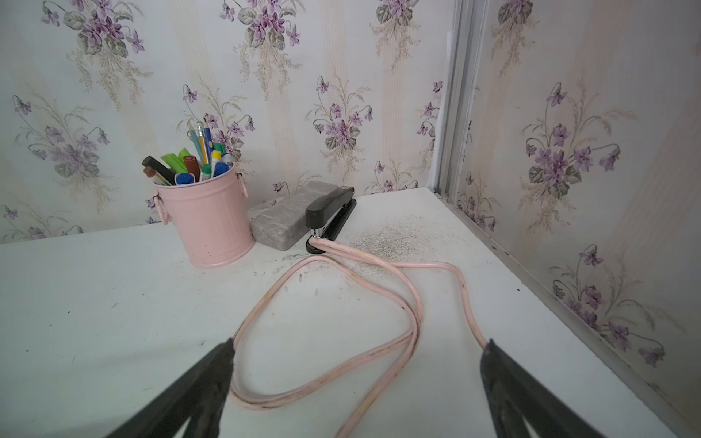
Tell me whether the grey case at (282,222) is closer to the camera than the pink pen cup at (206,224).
no

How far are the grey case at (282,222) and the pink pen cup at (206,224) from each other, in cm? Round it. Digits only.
10

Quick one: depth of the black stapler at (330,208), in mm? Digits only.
355

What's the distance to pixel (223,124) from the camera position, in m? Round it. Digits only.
0.43

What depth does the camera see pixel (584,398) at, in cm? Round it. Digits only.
19

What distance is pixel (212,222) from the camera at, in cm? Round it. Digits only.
31

